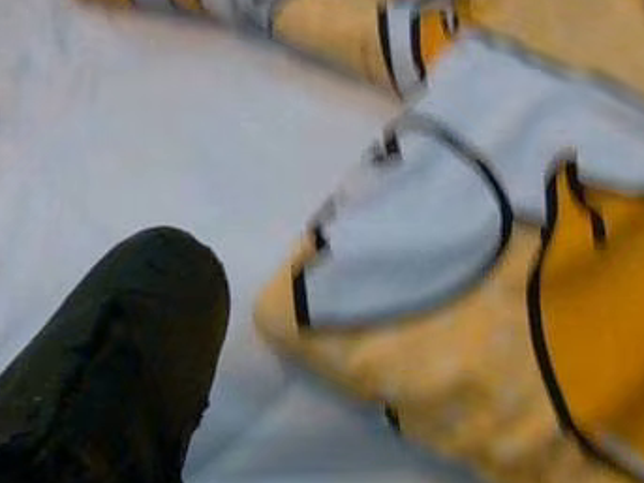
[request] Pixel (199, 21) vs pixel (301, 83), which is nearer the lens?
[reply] pixel (301, 83)
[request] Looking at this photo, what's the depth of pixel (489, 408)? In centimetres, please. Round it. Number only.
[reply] 33
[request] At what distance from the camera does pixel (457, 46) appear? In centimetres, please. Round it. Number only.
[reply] 41
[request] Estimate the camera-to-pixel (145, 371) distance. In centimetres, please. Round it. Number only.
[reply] 8
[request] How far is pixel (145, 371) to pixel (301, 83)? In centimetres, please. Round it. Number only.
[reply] 44
